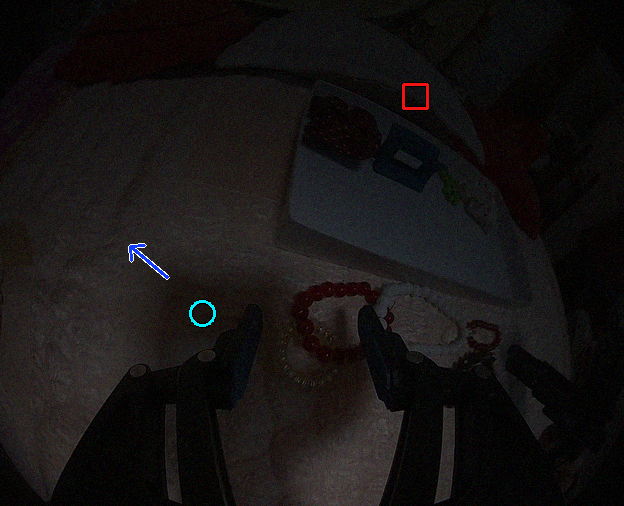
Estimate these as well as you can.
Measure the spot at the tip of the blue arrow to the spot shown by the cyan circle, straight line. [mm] Approximately 62 millimeters.
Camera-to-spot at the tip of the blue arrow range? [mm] About 115 millimeters.
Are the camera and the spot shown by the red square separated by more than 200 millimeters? Yes
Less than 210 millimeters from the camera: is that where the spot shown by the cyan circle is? Yes
